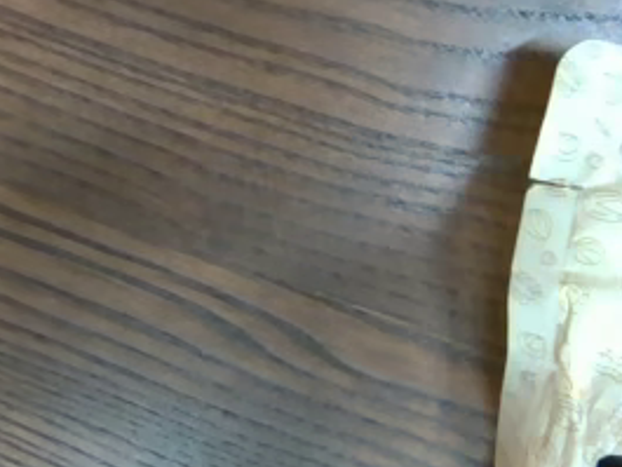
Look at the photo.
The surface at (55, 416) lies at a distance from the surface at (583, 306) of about twelve centimetres.
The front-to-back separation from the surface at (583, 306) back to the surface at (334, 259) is four centimetres.
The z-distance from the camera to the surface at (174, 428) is eighteen centimetres.
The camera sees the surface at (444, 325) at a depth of eighteen centimetres.
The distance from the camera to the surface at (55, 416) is eighteen centimetres.
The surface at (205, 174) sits seventeen centimetres from the camera.
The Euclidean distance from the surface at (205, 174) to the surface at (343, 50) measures four centimetres.
